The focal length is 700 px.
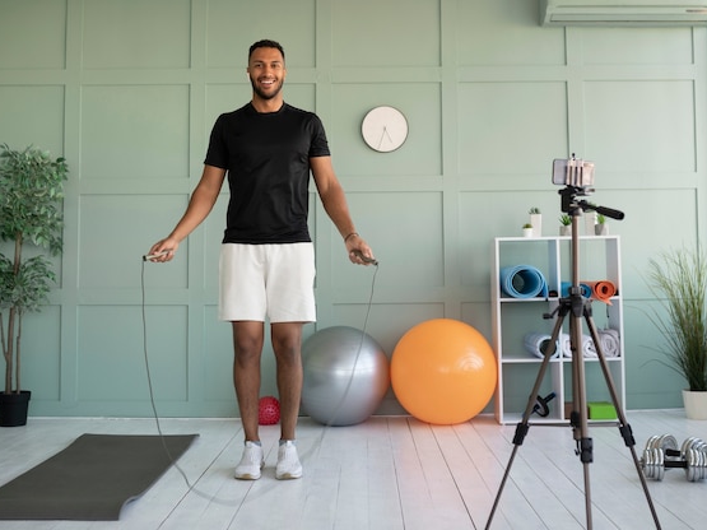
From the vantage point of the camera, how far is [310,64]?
4157mm

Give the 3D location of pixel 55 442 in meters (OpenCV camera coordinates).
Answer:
(-1.43, 0.85, 3.35)

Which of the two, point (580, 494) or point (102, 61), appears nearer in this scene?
point (580, 494)

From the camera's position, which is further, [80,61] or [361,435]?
[80,61]

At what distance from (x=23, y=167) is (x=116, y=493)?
7.16ft

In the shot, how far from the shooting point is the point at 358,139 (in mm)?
4145

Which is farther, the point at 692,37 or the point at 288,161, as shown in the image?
the point at 692,37

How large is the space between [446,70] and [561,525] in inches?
112

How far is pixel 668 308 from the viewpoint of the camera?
4127 millimetres

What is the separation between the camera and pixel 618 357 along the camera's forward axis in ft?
12.4

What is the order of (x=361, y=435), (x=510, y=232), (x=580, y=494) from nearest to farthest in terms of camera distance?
(x=580, y=494), (x=361, y=435), (x=510, y=232)

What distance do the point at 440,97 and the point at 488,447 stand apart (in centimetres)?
207

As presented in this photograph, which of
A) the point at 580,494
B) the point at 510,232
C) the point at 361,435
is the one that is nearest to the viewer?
the point at 580,494

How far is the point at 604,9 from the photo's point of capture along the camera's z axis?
13.1 feet

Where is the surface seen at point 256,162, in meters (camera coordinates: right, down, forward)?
(-0.36, -0.38, 2.60)

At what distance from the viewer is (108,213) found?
4115 millimetres

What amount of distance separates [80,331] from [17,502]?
6.35 feet

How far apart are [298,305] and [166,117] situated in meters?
2.06

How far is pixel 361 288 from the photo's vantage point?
409 cm

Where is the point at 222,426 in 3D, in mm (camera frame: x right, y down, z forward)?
(-708, 869, 3777)

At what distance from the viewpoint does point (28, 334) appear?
160 inches

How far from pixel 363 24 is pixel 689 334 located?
8.40ft

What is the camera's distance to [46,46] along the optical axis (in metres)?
4.17
